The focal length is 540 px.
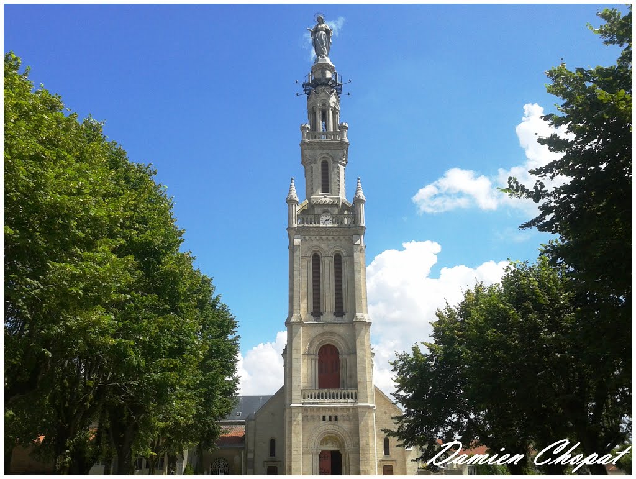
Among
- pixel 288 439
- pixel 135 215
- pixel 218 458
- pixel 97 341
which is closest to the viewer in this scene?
pixel 97 341

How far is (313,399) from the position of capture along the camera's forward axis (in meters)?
37.7

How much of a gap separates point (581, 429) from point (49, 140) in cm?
2231

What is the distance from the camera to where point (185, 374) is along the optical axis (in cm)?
2178

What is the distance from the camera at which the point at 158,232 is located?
21.6 metres

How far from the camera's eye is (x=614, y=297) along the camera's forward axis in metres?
15.6

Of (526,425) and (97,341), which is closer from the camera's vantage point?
(97,341)

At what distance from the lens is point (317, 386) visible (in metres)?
38.7

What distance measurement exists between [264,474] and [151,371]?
25216 millimetres

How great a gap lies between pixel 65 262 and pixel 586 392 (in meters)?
19.9

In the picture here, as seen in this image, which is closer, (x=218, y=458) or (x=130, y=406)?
(x=130, y=406)

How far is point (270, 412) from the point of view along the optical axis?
4334 centimetres

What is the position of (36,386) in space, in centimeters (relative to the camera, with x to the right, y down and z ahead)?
(-858, 449, 1631)

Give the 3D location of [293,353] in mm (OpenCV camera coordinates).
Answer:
(-1780, 8248, 38844)

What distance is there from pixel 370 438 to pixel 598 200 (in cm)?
2720

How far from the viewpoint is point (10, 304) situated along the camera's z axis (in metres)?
15.9

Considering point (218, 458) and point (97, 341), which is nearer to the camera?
point (97, 341)

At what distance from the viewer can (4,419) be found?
689 inches

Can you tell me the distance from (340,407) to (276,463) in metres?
8.67

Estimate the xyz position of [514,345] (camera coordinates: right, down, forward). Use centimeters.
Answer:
(838, 450, 2281)

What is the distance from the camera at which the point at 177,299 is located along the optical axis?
23047mm

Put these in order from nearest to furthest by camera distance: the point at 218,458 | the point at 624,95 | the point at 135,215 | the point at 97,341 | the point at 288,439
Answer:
the point at 624,95, the point at 97,341, the point at 135,215, the point at 288,439, the point at 218,458

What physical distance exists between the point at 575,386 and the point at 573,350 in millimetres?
1666
